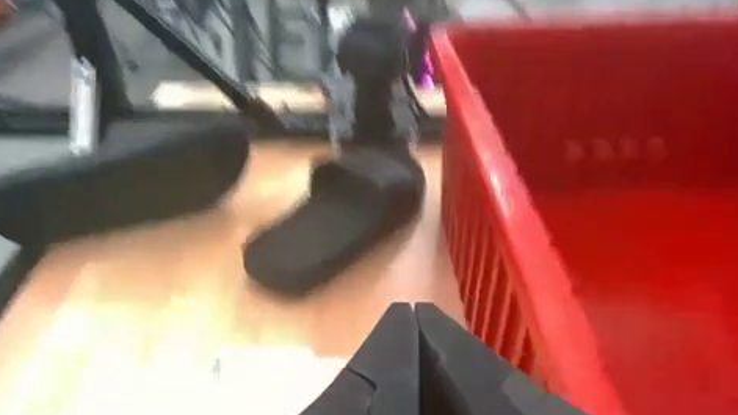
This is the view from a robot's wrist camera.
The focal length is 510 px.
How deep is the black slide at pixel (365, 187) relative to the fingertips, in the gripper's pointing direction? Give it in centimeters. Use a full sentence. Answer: The forward distance from the fingertips along the gripper's pointing direction to the black slide at pixel (365, 187) is 43.1 centimetres.
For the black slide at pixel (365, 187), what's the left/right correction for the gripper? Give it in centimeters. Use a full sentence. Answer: I need to move sideways to line up with the black slide at pixel (365, 187), and the move is 1.9 centimetres left.
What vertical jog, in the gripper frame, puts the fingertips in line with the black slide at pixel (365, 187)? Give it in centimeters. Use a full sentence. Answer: In the tool frame, the vertical correction needed to align with the black slide at pixel (365, 187) is 7.2 centimetres down.
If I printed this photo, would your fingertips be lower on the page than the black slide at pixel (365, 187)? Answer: Yes.
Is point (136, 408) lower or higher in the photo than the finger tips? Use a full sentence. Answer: Point (136, 408) is lower in the photo.
